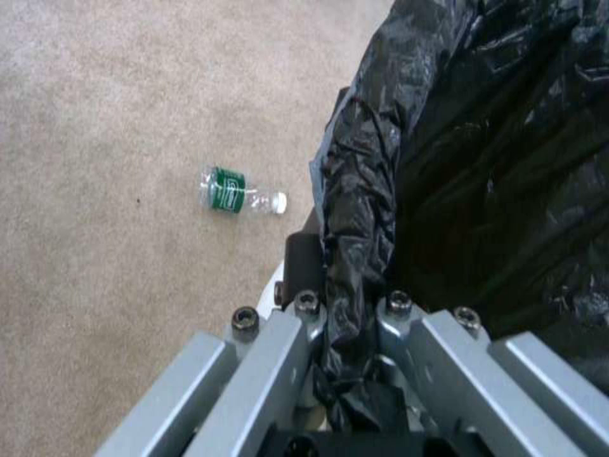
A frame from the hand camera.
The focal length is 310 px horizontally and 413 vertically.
Query: How much further from the lens than the point at (77, 360) is the point at (73, 54), in centimeters?
Result: 20.7
Query: i need the depth for the point at (66, 259)
Answer in centimeters.
Result: 44.4
Query: How far into the scene is the point at (70, 339), counting from the camera, in centimeters?
Result: 40.5
Query: Is the gap between the camera and the point at (236, 199) smaller than 110 centimetres? Write 1 for yes and 0 for no.
Result: 1
Query: I need to know which of the point at (235, 159) and the point at (157, 329) is farther from the camera.
Result: point at (235, 159)
